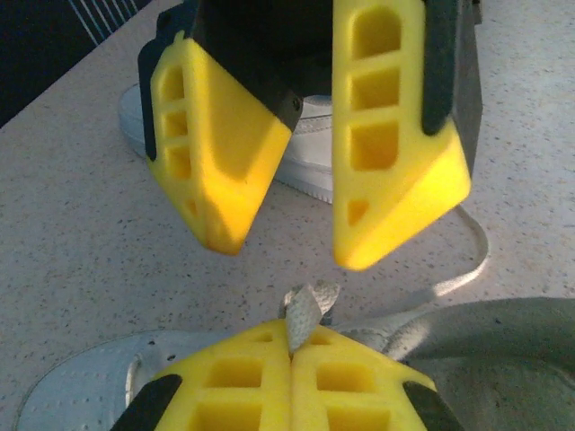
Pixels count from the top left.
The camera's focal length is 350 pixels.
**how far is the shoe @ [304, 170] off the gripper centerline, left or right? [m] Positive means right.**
0.008

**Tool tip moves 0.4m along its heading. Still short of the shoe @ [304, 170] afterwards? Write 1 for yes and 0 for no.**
0

